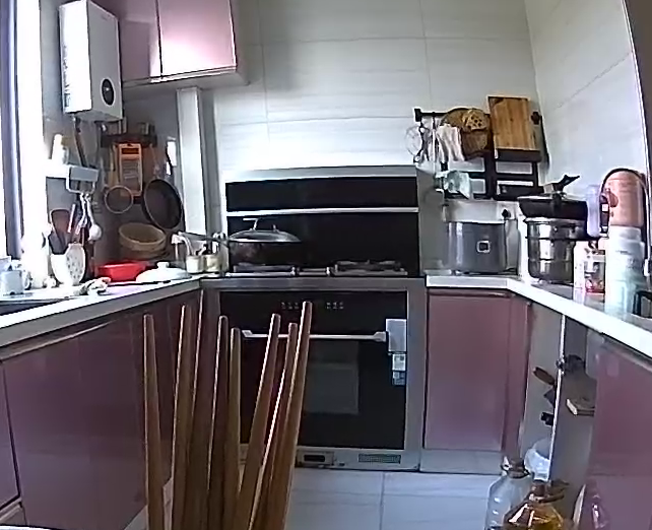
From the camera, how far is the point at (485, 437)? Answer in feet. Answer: 8.0
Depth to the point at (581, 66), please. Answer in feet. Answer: 7.1
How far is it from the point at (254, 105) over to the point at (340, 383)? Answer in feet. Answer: 4.6
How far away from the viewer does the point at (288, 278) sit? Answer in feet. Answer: 8.1
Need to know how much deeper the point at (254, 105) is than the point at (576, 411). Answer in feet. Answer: 4.4
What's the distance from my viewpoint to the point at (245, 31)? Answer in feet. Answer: 9.7
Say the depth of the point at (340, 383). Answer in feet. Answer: 8.1
